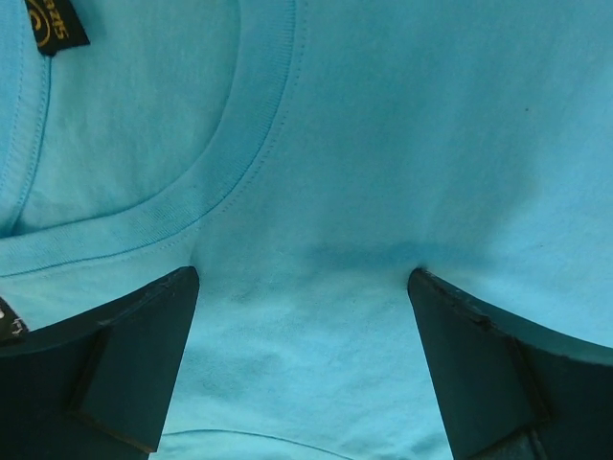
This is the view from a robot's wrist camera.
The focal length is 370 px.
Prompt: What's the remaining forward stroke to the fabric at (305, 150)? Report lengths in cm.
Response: 1.9 cm

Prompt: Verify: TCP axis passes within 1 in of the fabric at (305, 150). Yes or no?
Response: no

